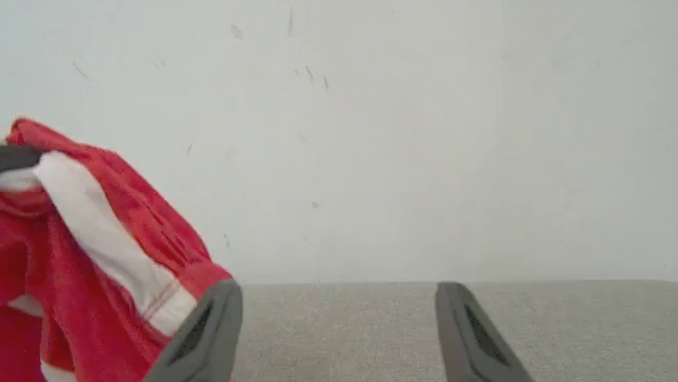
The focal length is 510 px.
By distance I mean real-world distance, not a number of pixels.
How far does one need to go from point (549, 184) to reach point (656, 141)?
0.126 metres

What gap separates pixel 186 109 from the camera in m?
0.631

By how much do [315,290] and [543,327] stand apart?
0.722ft

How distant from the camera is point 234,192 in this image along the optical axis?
2.154 ft

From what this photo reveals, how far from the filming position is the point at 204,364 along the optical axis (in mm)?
84

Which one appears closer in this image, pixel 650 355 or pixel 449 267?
pixel 650 355

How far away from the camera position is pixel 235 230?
0.673 metres

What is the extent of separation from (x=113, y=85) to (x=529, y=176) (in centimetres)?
51.3

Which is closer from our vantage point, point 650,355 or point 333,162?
point 650,355

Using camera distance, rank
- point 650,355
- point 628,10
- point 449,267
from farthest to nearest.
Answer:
1. point 449,267
2. point 628,10
3. point 650,355

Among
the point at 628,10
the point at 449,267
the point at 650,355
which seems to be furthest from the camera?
the point at 449,267

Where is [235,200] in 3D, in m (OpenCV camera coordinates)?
(-0.136, 0.012, 0.660)

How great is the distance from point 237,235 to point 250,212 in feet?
0.132

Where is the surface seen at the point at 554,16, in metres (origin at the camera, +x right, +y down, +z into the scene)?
(0.228, -0.183, 0.561)

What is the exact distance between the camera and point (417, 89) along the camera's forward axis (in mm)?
597

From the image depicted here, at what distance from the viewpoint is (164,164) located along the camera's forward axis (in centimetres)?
65.5

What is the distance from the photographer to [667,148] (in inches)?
23.12

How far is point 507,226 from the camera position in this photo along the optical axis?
24.90 inches

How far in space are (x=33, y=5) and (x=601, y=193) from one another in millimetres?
705

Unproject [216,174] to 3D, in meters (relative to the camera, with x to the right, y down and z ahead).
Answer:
(-0.156, -0.022, 0.651)

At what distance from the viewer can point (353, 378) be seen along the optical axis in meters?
0.348

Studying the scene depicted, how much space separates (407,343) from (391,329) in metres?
0.025
